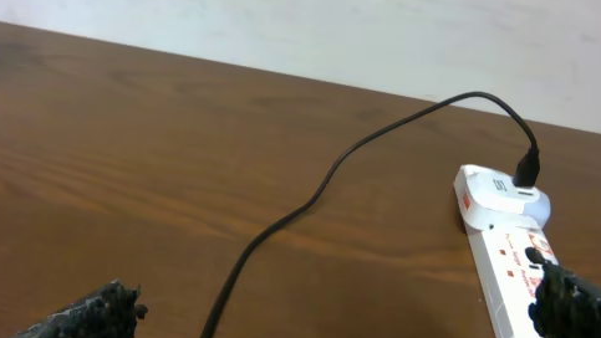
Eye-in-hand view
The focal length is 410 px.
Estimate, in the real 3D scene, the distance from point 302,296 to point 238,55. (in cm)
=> 42.4 cm
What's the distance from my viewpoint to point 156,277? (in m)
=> 0.292 m
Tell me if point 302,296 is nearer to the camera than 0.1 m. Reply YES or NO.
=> NO
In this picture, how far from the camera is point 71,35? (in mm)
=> 638 mm
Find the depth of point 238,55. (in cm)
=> 61.1 cm
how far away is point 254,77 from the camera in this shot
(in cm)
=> 58.9 cm
